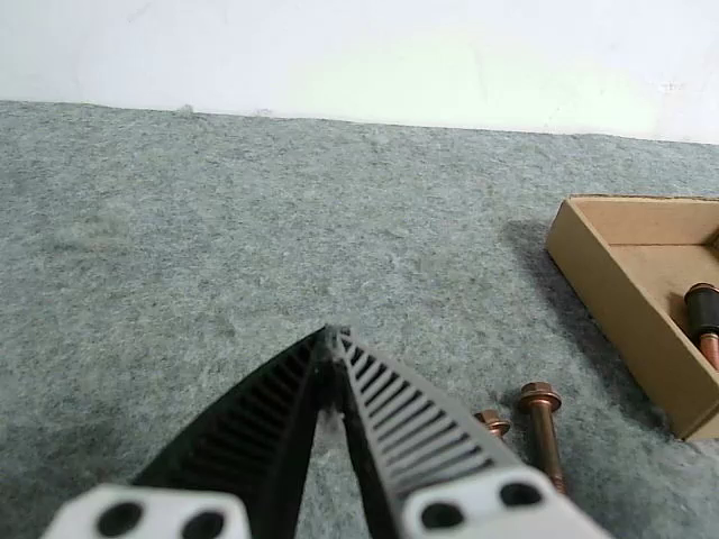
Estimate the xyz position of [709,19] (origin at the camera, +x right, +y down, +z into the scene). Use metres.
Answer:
(0.321, -0.230, 0.460)

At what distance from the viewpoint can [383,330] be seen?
27.6 centimetres

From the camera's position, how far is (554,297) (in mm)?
319

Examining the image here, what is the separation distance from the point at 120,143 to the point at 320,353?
0.323m

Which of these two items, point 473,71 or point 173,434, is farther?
point 473,71

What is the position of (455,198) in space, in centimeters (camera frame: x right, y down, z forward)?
(7.4, -5.5, 38.9)

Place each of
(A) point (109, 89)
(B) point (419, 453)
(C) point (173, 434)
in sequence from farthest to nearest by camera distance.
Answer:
(A) point (109, 89) > (C) point (173, 434) > (B) point (419, 453)

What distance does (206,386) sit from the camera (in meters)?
0.234

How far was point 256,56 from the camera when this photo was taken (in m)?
0.410

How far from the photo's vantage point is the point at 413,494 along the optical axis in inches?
2.94

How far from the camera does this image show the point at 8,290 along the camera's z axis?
25.9 cm

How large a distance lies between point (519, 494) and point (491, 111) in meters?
0.459

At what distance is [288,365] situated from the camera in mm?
121

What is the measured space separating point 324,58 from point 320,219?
0.161m

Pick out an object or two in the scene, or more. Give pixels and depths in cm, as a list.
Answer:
- box (612, 286): 29.0 cm

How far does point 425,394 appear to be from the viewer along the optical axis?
0.327 ft

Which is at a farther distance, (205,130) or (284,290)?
(205,130)

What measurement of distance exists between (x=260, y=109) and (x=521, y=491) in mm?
418
